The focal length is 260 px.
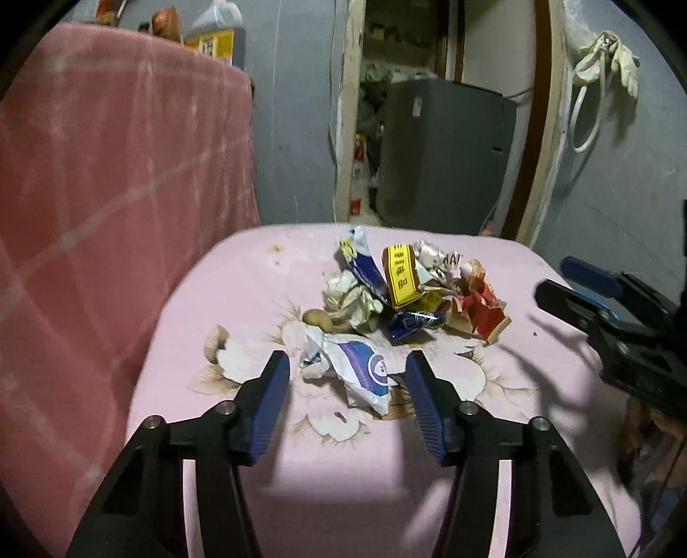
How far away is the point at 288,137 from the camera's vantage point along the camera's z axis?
1.808ft

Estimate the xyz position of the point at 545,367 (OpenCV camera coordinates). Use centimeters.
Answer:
(15.6, 6.1, 15.4)

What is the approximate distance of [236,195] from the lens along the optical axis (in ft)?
1.399

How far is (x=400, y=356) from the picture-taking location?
16.2 centimetres

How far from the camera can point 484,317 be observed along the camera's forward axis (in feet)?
0.573

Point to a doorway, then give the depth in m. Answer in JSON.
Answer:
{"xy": [434, 142], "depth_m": 0.910}

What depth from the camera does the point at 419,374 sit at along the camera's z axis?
0.097 m

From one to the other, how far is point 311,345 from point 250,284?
101 mm

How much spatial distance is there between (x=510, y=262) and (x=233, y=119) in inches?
18.43

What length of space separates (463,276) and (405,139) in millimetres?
1106

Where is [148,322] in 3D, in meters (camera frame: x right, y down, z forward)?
(-0.174, 0.030, 0.184)

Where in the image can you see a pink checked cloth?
(120,180)

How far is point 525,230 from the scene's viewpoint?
820mm

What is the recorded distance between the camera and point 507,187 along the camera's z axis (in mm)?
1033

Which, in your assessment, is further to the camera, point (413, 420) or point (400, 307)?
point (400, 307)

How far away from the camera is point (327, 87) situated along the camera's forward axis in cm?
48.8

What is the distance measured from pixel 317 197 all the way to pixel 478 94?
873 millimetres

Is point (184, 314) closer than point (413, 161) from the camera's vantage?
Yes

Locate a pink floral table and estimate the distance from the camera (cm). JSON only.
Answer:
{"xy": [241, 275], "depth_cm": 22.6}

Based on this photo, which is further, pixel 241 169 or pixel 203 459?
pixel 241 169
